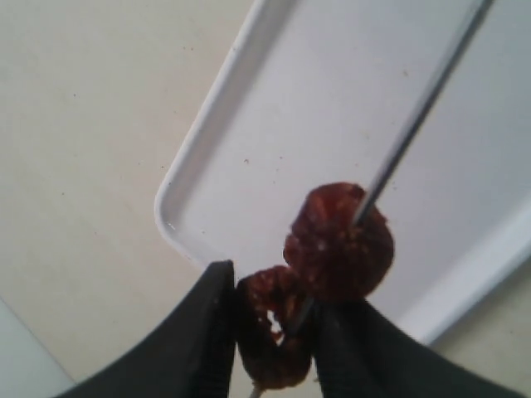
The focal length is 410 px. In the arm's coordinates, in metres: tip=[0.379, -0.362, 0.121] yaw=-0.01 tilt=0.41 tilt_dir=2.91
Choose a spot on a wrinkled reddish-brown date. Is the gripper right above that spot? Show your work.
Wrinkled reddish-brown date: at (340, 260)
Where the gripper would land: (269, 289)
Offset right in the picture ~ 0.024 m
Offset up in the picture ~ 0.023 m
Picture right, in the arm's axes = (cos(yaw), sin(yaw)) = (cos(-0.01), sin(-0.01)) = (1.000, -0.010)
Picture up, in the arm's axes = (-sin(yaw), cos(yaw)) = (0.010, 1.000)
Move = offset right * picture right + offset up * picture up = 0.024 * (1.000, -0.010) + 0.023 * (0.010, 1.000) = (0.024, 0.023) m
Goal = tip + move = (0.379, -0.362) + (0.024, 0.023) = (0.403, -0.339) m
Length of the move = sqrt(0.024**2 + 0.023**2) = 0.033 m
Lined up (within 0.02 m)? 0.033 >= 0.02, so no
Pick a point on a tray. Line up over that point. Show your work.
Tray: at (321, 79)
Where the gripper would land: (269, 289)
Offset right in the picture ~ -0.024 m, after correcting for the viewing angle (in raw pixels, the point is right of the landing spot)
Offset up in the picture ~ 0.057 m
Picture right, in the arm's axes = (cos(yaw), sin(yaw)) = (cos(-0.01), sin(-0.01)) = (1.000, -0.010)
Picture up, in the arm's axes = (-sin(yaw), cos(yaw)) = (0.010, 1.000)
Move = offset right * picture right + offset up * picture up = -0.024 * (1.000, -0.010) + 0.057 * (0.010, 1.000) = (-0.023, 0.057) m
Goal = tip + move = (0.379, -0.362) + (-0.023, 0.057) = (0.356, -0.305) m
Length of the move = sqrt((-0.023)**2 + 0.057**2) = 0.061 m
Lined up already (within 0.02 m)? 0.061 >= 0.02, so no
